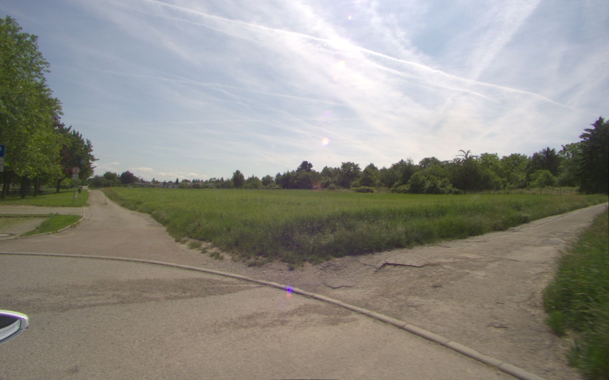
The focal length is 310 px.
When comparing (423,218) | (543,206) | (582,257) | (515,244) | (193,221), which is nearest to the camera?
(582,257)

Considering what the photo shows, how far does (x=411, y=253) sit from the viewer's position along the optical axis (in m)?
7.17

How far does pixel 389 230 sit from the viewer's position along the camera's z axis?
8.11 metres

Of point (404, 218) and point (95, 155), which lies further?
point (95, 155)

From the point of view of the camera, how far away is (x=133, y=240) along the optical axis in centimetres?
1007

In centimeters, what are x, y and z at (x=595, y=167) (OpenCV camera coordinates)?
(4345, -413, 4654)

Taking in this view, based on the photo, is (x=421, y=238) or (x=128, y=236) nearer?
(x=421, y=238)

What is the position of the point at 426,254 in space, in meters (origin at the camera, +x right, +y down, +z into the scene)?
(2.73, 1.26, 6.97)

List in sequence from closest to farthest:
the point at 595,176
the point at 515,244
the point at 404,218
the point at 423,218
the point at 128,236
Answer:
the point at 515,244, the point at 404,218, the point at 423,218, the point at 128,236, the point at 595,176

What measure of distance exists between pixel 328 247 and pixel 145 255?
458cm

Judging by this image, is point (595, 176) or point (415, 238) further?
point (595, 176)

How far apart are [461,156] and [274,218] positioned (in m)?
71.6

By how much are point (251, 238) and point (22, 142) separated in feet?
106

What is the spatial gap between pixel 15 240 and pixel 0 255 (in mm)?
3106

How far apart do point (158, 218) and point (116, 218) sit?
207 cm

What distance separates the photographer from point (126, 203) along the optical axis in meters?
30.0

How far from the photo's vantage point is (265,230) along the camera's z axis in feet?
26.5

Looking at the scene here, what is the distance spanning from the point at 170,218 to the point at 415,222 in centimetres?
1152

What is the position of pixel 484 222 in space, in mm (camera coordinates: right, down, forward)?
(5995, 870, 10382)

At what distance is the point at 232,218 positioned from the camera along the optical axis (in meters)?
9.71

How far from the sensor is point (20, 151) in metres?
27.0

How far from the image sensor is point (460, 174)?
2551 inches

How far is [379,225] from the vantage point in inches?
338
